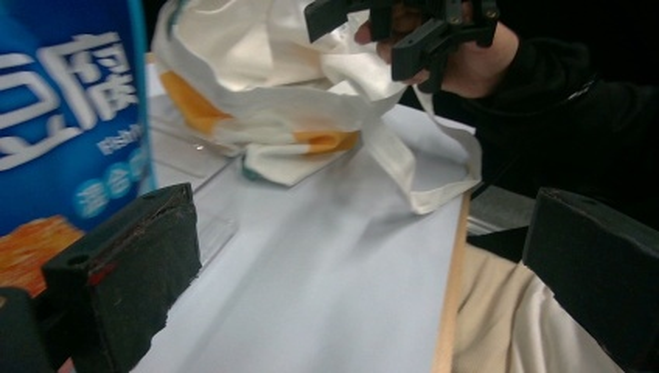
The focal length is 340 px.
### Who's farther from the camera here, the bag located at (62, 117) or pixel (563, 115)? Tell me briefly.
The farther one is pixel (563, 115).

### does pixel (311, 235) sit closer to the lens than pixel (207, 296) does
No.

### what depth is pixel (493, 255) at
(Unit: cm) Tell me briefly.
The camera is 37.9 centimeters from pixel (493, 255).

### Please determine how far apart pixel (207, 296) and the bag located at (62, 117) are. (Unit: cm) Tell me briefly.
Best guess: 14.6 centimeters.

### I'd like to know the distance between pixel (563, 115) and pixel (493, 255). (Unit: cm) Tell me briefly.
That's roughly 16.3 centimeters.

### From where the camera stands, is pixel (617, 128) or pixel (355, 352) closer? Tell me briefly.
I'd say pixel (355, 352).

